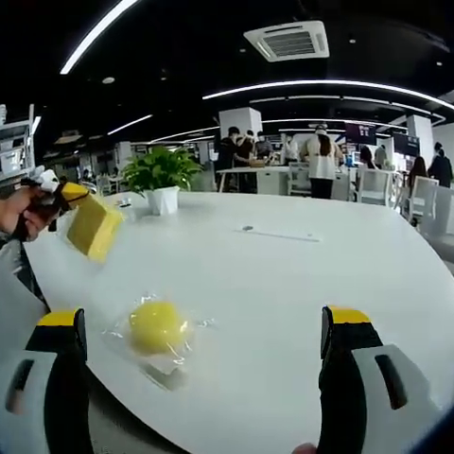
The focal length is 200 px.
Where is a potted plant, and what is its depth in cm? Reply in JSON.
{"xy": [155, 175], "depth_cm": 79.5}
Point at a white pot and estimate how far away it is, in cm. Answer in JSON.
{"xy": [161, 199], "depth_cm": 89.5}
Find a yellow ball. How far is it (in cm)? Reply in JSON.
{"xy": [159, 330], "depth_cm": 23.2}
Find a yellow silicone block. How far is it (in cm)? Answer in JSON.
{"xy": [92, 232], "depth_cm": 25.5}
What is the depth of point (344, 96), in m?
3.23
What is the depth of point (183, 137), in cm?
578.9
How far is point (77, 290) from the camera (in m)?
0.38
